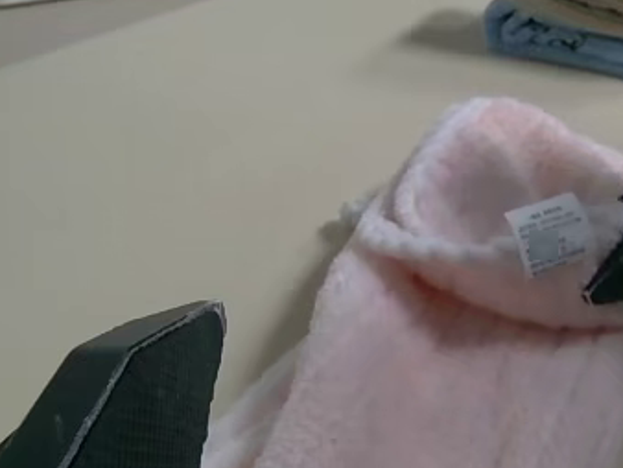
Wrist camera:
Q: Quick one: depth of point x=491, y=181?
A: 28.1cm
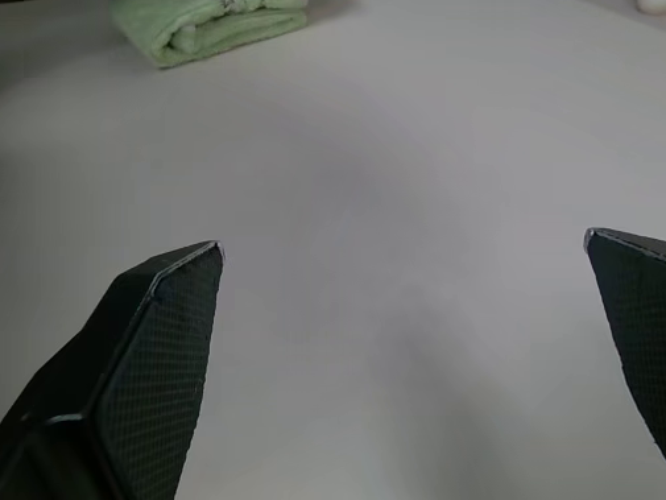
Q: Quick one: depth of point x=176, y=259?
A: 8.4cm
